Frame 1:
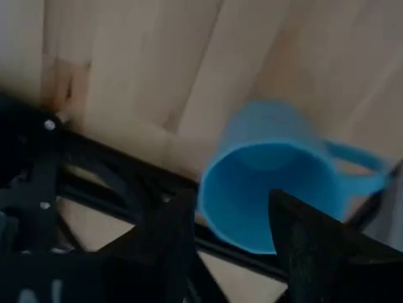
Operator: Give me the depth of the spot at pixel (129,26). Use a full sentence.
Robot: In camera coordinates, the spot at pixel (129,26) has a depth of 22.6 cm.
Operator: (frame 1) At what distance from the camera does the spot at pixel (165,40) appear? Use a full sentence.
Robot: Looking through the camera, the spot at pixel (165,40) is about 22.7 cm away.
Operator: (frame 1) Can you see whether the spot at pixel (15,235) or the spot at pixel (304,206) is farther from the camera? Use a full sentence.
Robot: Of the spot at pixel (15,235) and the spot at pixel (304,206), the one sitting further away is the spot at pixel (15,235).
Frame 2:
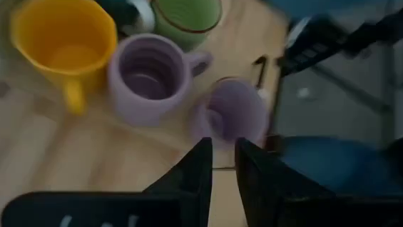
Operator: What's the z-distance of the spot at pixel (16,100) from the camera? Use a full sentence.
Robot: Seen from the camera, the spot at pixel (16,100) lies at a depth of 39.3 cm.
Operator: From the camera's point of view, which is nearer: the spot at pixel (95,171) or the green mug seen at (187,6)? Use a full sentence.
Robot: When the spot at pixel (95,171) and the green mug seen at (187,6) are compared by distance to the camera, the closer is the green mug seen at (187,6).
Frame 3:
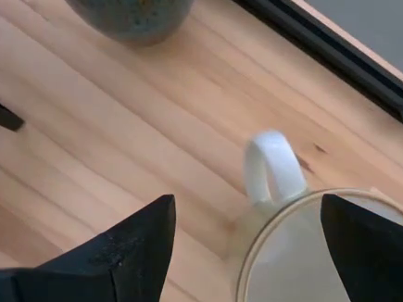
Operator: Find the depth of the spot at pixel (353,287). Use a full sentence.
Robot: The estimated depth of the spot at pixel (353,287) from the camera is 8.3 cm.
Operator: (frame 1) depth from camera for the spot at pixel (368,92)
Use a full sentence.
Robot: Seen from the camera, the spot at pixel (368,92) lies at a depth of 21.8 cm.
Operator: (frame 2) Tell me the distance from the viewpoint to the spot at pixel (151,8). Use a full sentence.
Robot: The spot at pixel (151,8) is at a depth of 26.8 cm.
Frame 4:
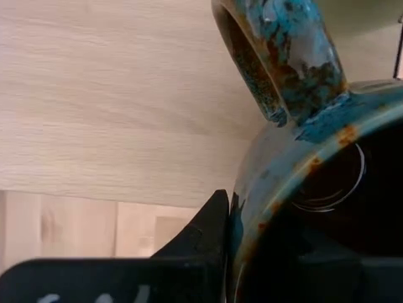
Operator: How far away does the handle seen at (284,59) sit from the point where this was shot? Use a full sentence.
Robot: Relative to the camera, the handle seen at (284,59) sits at a depth of 6.6 cm.
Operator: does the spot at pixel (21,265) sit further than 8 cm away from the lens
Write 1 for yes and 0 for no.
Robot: 0
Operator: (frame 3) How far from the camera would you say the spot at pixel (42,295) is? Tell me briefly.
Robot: The depth of the spot at pixel (42,295) is 4.1 cm.
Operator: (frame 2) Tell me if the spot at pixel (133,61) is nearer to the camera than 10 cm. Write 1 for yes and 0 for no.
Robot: 0
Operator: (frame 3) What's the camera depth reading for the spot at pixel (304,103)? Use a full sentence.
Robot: The spot at pixel (304,103) has a depth from the camera of 25.7 cm.
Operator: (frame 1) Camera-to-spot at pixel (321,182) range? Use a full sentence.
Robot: The camera sees the spot at pixel (321,182) at a depth of 19.6 cm.
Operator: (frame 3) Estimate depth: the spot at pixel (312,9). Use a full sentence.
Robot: From the lens, the spot at pixel (312,9) is about 26.4 cm away.
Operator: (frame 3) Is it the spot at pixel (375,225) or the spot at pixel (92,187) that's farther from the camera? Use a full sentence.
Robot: Out of the spot at pixel (375,225) and the spot at pixel (92,187), the one further from the camera is the spot at pixel (92,187).
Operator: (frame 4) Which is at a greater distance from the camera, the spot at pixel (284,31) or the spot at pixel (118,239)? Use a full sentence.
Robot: Out of the spot at pixel (284,31) and the spot at pixel (118,239), the one further from the camera is the spot at pixel (118,239).
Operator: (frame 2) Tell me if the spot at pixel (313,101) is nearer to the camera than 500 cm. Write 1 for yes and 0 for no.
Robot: 1
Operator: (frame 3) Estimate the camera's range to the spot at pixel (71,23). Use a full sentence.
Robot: Judging by eye, the spot at pixel (71,23) is 26.0 cm from the camera.
